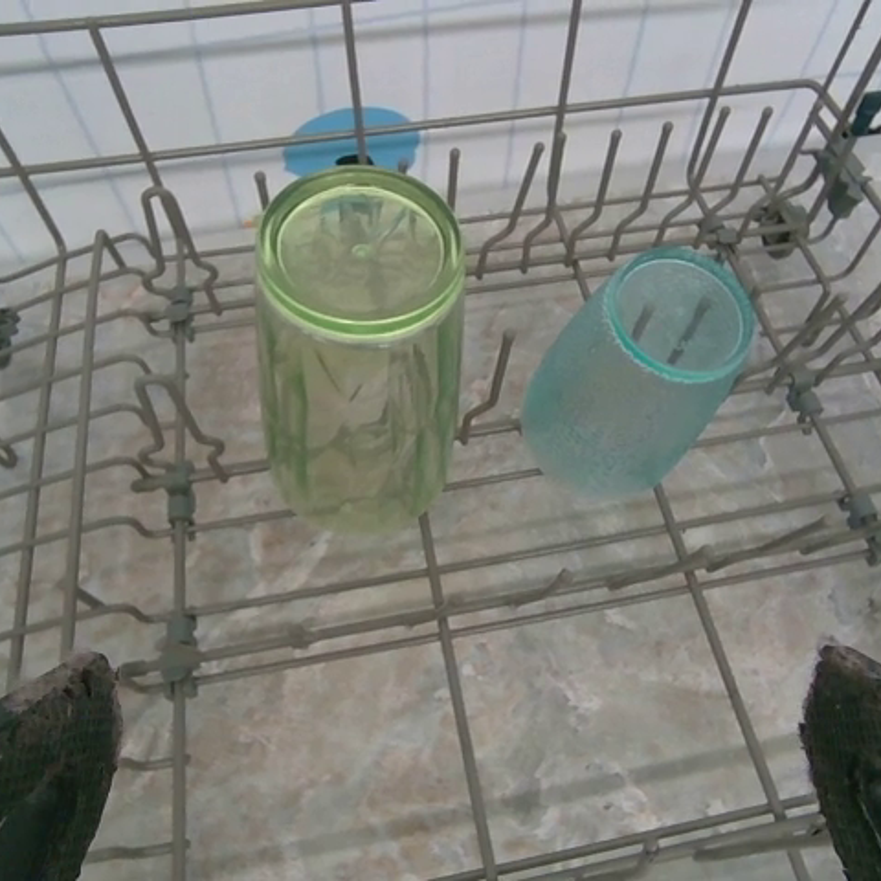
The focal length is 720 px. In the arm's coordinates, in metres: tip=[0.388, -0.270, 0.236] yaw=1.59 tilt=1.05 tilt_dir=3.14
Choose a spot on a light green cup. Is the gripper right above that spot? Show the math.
Light green cup: pixel (358, 349)
Going straight down, the gripper lands at: (444, 833)
Offset right in the image ≈ -0.027 m
Offset up in the image ≈ 0.107 m
Image right, in the arm's axes = (cos(yaw), sin(yaw)) = (cos(1.59), sin(1.59)) = (-0.019, 1.000)
Image up, in the arm's axes = (-sin(yaw), cos(yaw)) = (-1.000, -0.019)
Move = offset right × image right + offset up × image up = -0.027 × (-0.019, 1.000) + 0.107 × (-1.000, -0.019) = (-0.106, -0.029) m
Goal = tip + move = (0.388, -0.270) + (-0.106, -0.029) = (0.282, -0.299) m
Distance to move = √((-0.106)² + (-0.029)²) = 0.110 m
Lined up (within 0.02 m)? 0.110 ≥ 0.02, so no
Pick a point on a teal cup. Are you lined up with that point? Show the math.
Teal cup: pixel (632, 377)
Going straight down, the gripper lands at: (444, 833)
Offset right in the image ≈ 0.063 m
Offset up in the image ≈ 0.130 m
Image right, in the arm's axes = (cos(yaw), sin(yaw)) = (cos(1.59), sin(1.59)) = (-0.019, 1.000)
Image up, in the arm's axes = (-sin(yaw), cos(yaw)) = (-1.000, -0.019)
Move = offset right × image right + offset up × image up = 0.063 × (-0.019, 1.000) + 0.130 × (-1.000, -0.019) = (-0.131, 0.061) m
Goal = tip + move = (0.388, -0.270) + (-0.131, 0.061) = (0.257, -0.209) m
Distance to move = √((-0.131)² + 0.061²) = 0.145 m
Lined up (within 0.02 m)? 0.145 ≥ 0.02, so no
